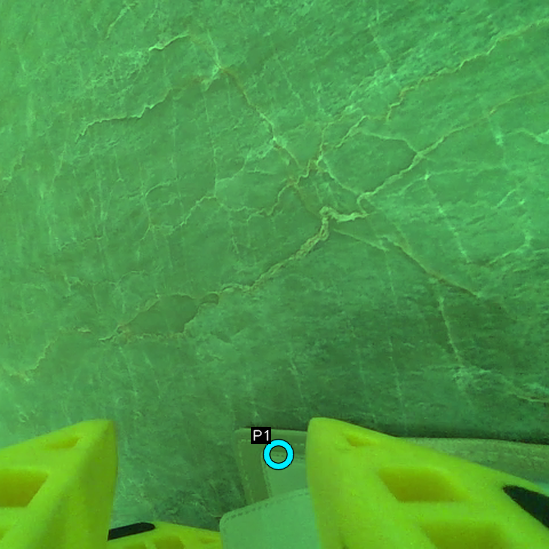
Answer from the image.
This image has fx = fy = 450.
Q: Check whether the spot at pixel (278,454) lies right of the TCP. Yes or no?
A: Yes.
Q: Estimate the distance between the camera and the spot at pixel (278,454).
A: 153 mm.
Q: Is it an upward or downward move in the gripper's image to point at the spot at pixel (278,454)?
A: Down.
